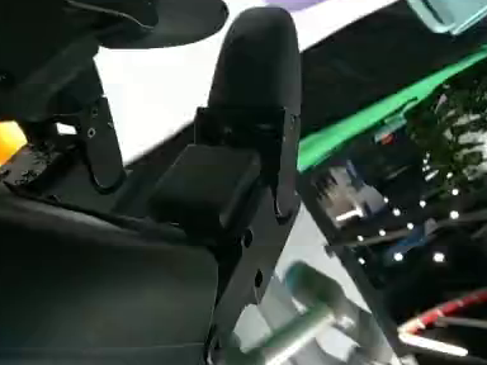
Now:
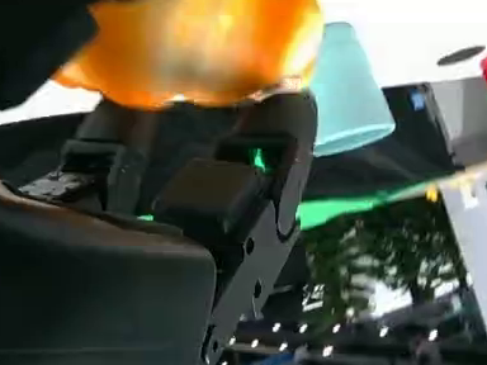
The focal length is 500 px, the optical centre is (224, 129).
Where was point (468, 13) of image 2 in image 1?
out of view
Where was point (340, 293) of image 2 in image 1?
[452, 156]
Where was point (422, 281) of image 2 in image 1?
out of view
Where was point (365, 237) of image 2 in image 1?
[458, 97]
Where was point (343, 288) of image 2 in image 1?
[453, 151]
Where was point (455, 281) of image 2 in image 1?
out of view
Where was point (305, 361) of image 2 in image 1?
[438, 231]
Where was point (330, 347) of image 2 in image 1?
[454, 212]
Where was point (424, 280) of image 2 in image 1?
out of view
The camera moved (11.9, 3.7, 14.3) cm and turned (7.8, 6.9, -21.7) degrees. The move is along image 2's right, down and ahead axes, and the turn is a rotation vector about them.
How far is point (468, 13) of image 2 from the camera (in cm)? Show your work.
Same point in image 1: out of view, so can't triangulate
Estimated depth ≈ 46.6 cm
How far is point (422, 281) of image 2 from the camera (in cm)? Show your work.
Same point in image 1: out of view, so can't triangulate
Estimated depth ≈ 393.3 cm
